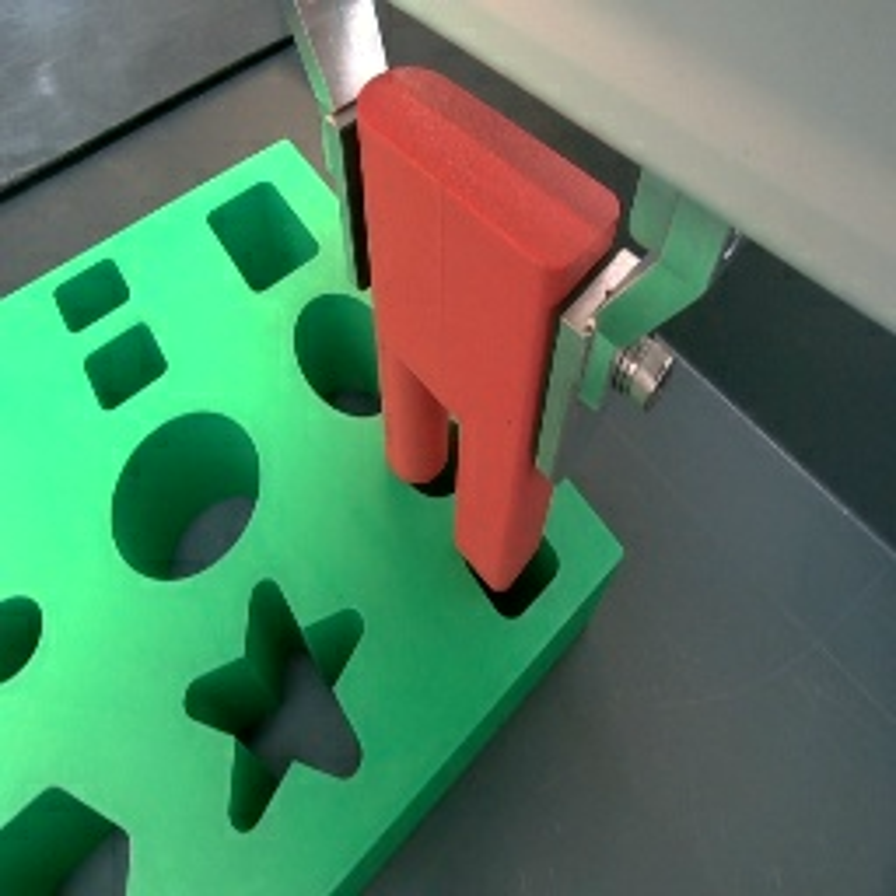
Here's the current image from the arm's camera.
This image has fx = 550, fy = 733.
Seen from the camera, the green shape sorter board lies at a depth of 0.24m.
